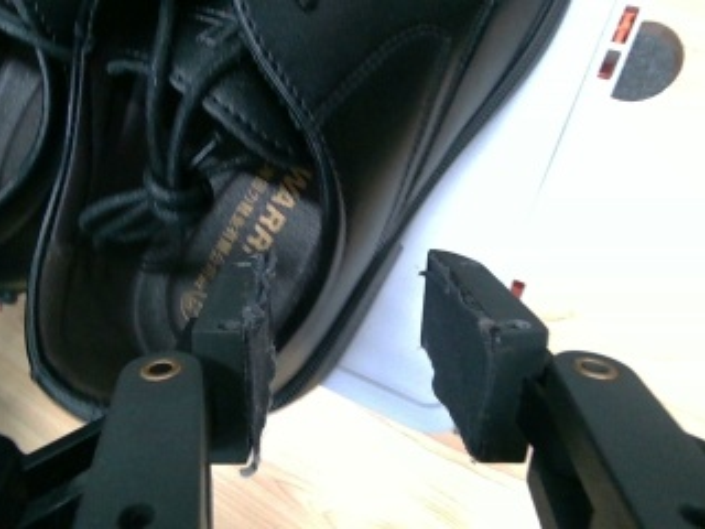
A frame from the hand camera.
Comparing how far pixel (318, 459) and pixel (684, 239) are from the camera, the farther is pixel (318, 459).
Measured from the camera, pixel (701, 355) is 31.3 cm away.
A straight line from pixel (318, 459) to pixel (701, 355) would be 27.0 cm long.
